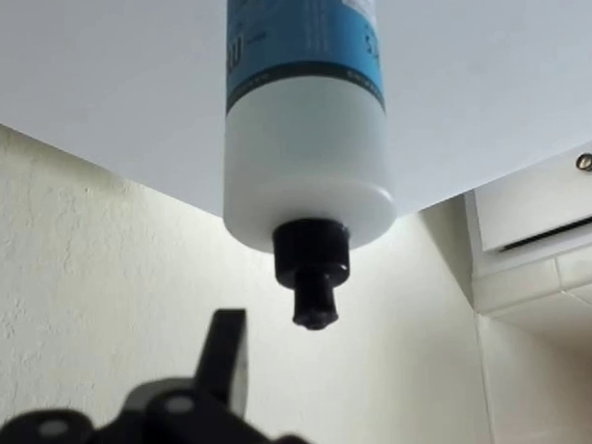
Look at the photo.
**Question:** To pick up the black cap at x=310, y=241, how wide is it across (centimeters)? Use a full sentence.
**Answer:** In reality, the black cap at x=310, y=241 is 2.5 centimeters wide.

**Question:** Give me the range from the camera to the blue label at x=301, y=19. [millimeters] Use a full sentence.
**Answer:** The z-distance from the camera to the blue label at x=301, y=19 is 257 millimeters.

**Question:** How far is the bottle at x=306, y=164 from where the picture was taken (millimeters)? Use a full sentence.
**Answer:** The estimated depth of the bottle at x=306, y=164 from the camera is 234 millimeters.

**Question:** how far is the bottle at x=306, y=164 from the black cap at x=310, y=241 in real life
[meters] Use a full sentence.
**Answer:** The 3D distance between the black cap at x=310, y=241 and the bottle at x=306, y=164 comes to 0.026 meters.

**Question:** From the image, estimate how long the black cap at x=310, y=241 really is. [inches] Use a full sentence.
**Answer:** The actual length of the black cap at x=310, y=241 is close to 1.5 inches.

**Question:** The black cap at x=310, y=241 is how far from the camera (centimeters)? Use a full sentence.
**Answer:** Along the camera's viewing axis, the black cap at x=310, y=241 is 23.9 centimeters out.

